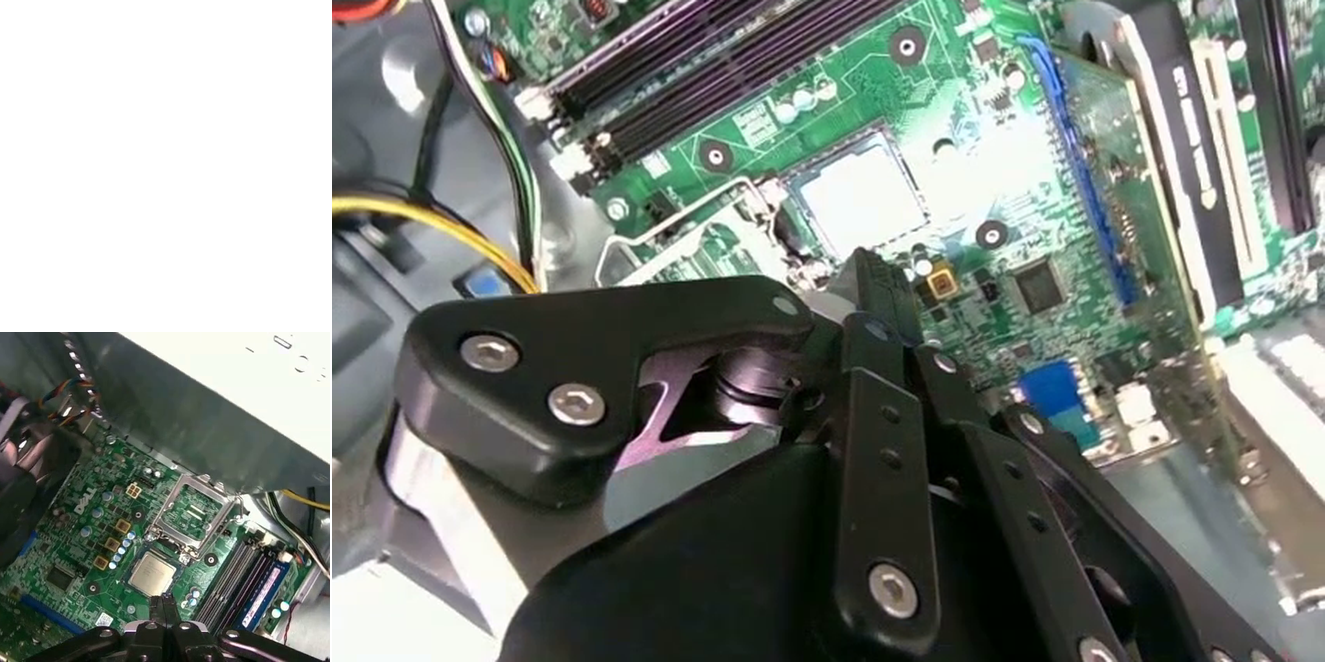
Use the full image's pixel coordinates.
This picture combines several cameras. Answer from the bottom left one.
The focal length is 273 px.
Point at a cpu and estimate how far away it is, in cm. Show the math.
Pixel: (153, 572)
Edges: (136, 564), (169, 586)
Apparent size = √((169 - 136)² + (586 - 564)²) = 40 px
Physical size ≈ 3.4 cm
Distance from the camera = focal length · physical size / apparent size = 273 · 3.4 / 40 = 23.2 cm
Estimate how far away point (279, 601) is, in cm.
23.4
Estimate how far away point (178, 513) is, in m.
0.241
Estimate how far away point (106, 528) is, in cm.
23.9
